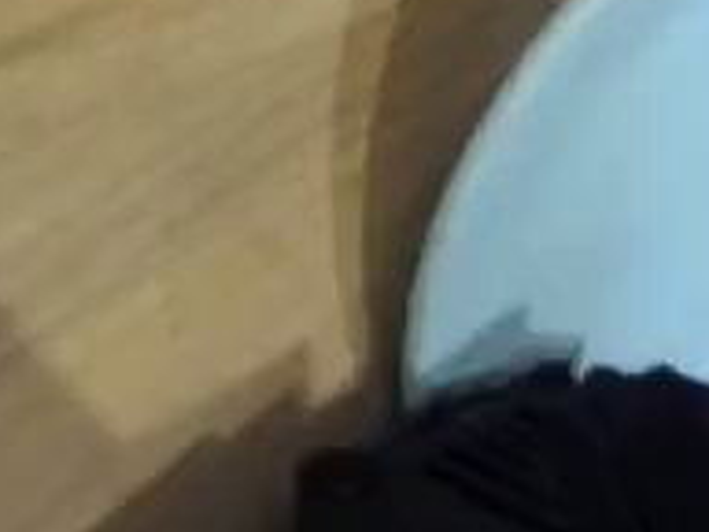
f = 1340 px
Operator: Given the spot at (97, 193) and the spot at (337, 123), return the one farther from the camera.
Robot: the spot at (337, 123)
Operator: How far does the spot at (489, 1) lie from the point of view of this shot? Answer in cm.
Robot: 19.1 centimeters
Operator: How much is the distance from the spot at (356, 367) to the spot at (552, 142)? Answer in cm.
Robot: 4.1 centimeters
Operator: Looking at this photo, what's the depth of the spot at (552, 142)? Answer in cm.
Robot: 18.2 centimeters
Operator: What's the depth of the spot at (356, 367) in this frame? Answer in cm.
Robot: 16.9 centimeters
Operator: Tell me the distance between the camera and the spot at (470, 12). Answer in cm.
Robot: 18.7 centimeters
Operator: What depth would a depth sensor at the camera report for the spot at (441, 474)? Answer in cm.
Robot: 16.5 centimeters
